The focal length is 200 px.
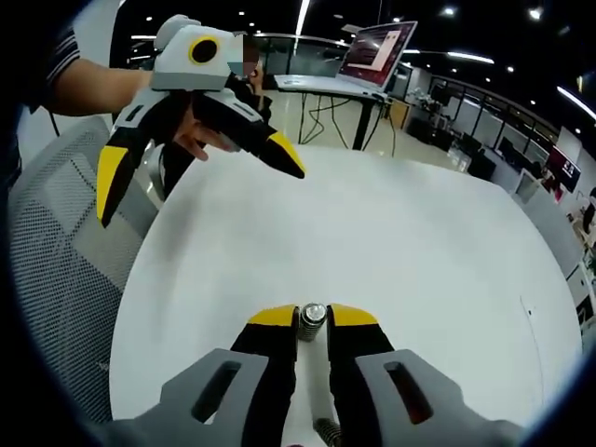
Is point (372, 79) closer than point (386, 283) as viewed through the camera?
No

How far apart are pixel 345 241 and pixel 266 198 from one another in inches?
4.82

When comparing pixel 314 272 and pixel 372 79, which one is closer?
pixel 314 272

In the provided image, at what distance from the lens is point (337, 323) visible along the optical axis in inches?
3.32

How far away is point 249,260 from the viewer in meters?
0.19

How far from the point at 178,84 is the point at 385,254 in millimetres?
281

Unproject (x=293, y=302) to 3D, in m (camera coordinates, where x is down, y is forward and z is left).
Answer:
(0.072, 0.166, 0.010)

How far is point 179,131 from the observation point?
174 mm

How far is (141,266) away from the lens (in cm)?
15.9

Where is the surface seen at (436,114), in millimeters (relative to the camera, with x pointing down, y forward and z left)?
(-2508, 3348, -3050)

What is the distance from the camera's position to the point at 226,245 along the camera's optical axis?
20.3 cm

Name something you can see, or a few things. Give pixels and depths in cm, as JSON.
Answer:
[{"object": "end pin", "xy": [314, 310], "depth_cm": 11.5}]

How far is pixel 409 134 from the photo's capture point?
12.600 feet

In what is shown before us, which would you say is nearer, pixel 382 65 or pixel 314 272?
pixel 314 272

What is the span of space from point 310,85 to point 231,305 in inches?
16.88

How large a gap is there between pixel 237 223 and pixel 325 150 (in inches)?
11.40

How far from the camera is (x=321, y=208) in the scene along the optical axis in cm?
27.2

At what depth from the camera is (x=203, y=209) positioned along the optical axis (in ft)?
0.79
